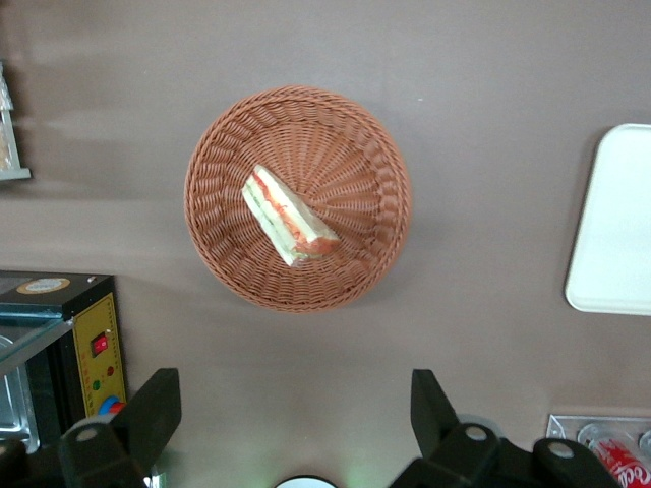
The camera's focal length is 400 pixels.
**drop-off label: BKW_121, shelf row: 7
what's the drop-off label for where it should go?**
it's BKW_121

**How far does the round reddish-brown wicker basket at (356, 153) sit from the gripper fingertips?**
412 millimeters

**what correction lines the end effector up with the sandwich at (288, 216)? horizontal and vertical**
Left 33 millimeters, up 40 millimeters

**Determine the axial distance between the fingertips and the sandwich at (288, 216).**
316 millimeters

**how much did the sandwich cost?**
i can't tell the price of the sandwich from the photo.

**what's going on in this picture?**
a top-down view of a grey surface with a sandwich in a round woven basket, a white tray on the right, a black and yellow machine on the left, and dark gripper fingers along the bottom edge.

